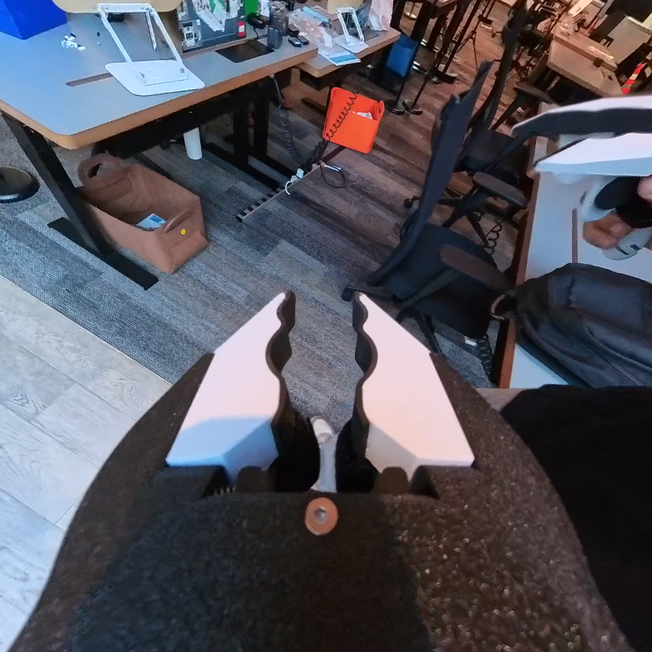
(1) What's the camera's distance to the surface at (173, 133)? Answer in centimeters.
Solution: Estimated at 90.5 centimeters.
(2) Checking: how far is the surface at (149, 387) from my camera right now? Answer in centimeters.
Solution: Estimated at 108.0 centimeters.
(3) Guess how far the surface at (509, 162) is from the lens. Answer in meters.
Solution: Roughly 1.561 meters from the viewpoint.
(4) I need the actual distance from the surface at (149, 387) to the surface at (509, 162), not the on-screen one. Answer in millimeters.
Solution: Best guess: 2159 millimeters.
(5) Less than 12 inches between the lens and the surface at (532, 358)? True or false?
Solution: false
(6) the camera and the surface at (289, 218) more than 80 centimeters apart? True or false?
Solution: true
